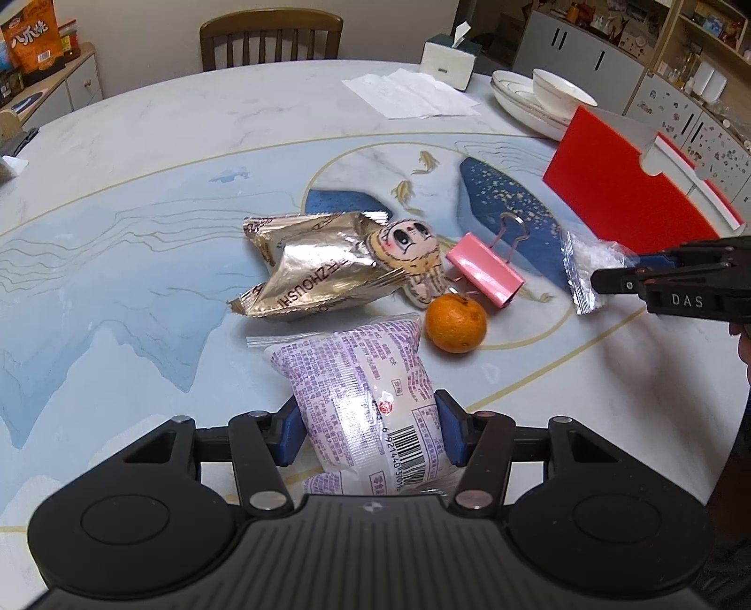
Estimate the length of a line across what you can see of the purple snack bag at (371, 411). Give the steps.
Actual span ≈ 5.1 cm
Opposite edges: (306, 427), (434, 396)
Span in pixels = √((434 - 306)² + (427 - 396)²) = 132 px
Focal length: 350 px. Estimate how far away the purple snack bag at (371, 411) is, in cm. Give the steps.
Distance from the camera = focal length × actual span / span in pixels = 350 × 5.1 / 132 = 13.5 cm
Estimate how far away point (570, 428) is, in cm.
8.6
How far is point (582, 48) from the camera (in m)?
1.442
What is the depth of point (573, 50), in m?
1.512
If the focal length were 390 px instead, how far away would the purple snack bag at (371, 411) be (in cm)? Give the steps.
Distance from the camera = focal length × actual span / span in pixels = 390 × 5.1 / 132 = 15.1 cm
